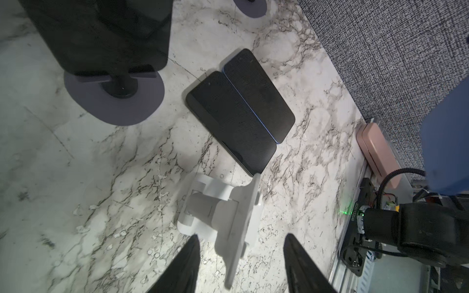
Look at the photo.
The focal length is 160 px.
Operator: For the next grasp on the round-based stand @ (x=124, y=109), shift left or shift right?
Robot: left
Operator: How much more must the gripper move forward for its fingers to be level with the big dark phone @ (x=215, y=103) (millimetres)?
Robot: 164 mm
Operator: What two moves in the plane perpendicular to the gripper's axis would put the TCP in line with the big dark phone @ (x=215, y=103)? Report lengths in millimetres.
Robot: 32 mm to the left; 42 mm up
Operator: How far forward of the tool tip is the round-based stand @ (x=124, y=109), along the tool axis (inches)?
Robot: 4.6 in
